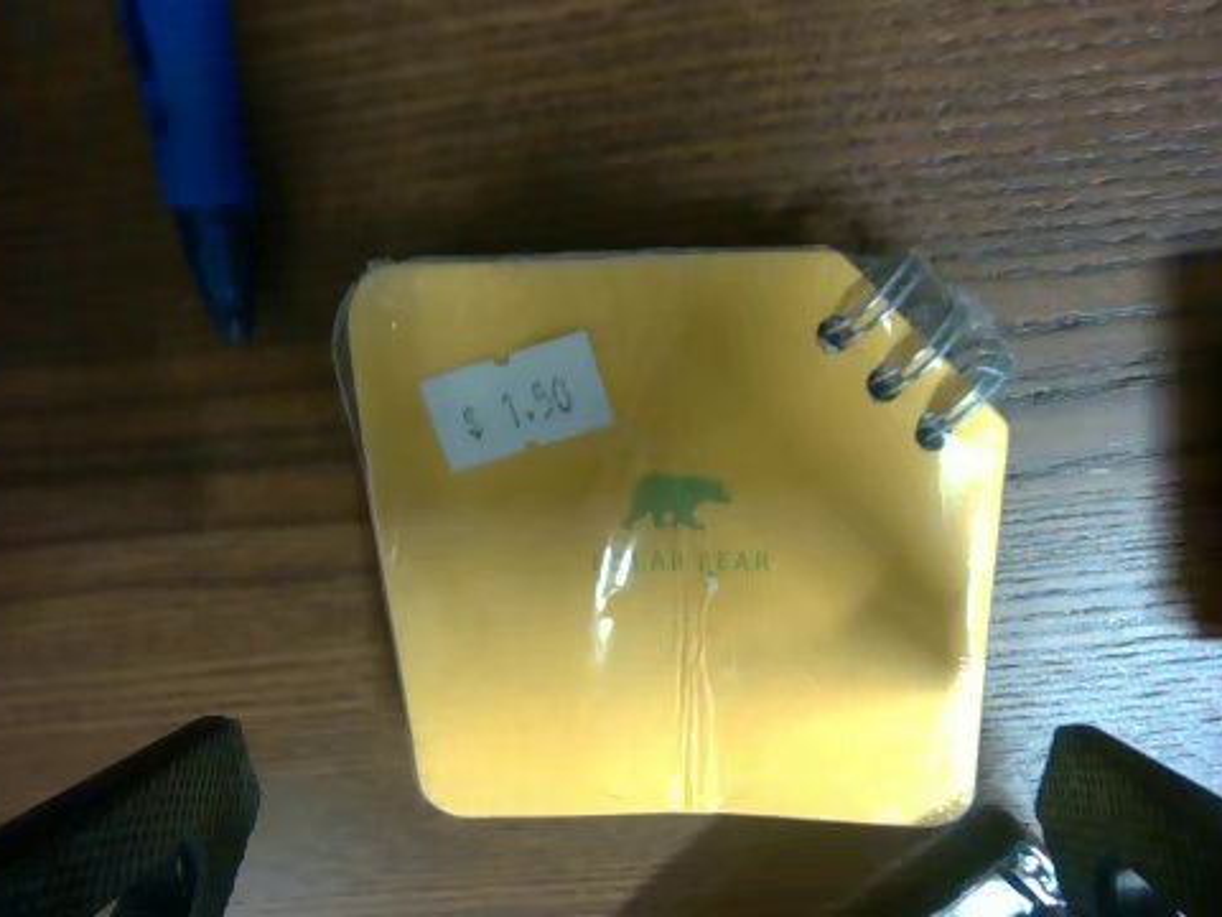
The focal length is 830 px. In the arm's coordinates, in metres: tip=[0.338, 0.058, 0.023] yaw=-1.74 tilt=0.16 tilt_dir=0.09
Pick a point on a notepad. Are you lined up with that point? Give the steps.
Notepad: pixel (688, 543)
Where the gripper would land: (654, 676)
Offset right in the image ≈ 0.005 m
Offset up in the image ≈ 0.019 m
Image right, in the arm's axes = (cos(yaw), sin(yaw)) = (cos(-1.74), sin(-1.74)) = (-0.168, -0.986)
Image up, in the arm's axes = (-sin(yaw), cos(yaw)) = (0.986, -0.168)
Move = offset right × image right + offset up × image up = 0.005 × (-0.168, -0.986) + 0.019 × (0.986, -0.168) = (0.018, -0.008) m
Goal = tip + move = (0.338, 0.058) + (0.018, -0.008) = (0.356, 0.050) m
Length of the move = √(0.018² + (-0.008)²) = 0.01970 m
Lined up (within 0.02 m)? 0.01970 < 0.02, so yes
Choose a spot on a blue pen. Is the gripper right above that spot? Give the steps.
Blue pen: pixel (194, 92)
Where the gripper would land: (654, 676)
Offset right in the image ≈ -0.056 m
Offset up in the image ≈ 0.075 m
Image right, in the arm's axes = (cos(yaw), sin(yaw)) = (cos(-1.74), sin(-1.74)) = (-0.168, -0.986)
Image up, in the arm's axes = (-sin(yaw), cos(yaw)) = (0.986, -0.168)
Move = offset right × image right + offset up × image up = -0.056 × (-0.168, -0.986) + 0.075 × (0.986, -0.168) = (0.083, 0.043) m
Goal = tip + move = (0.338, 0.058) + (0.083, 0.043) = (0.421, 0.101) m
Length of the move = √(0.083² + 0.043²) = 0.093 m
Lined up (within 0.02 m)? 0.093 ≥ 0.02, so no
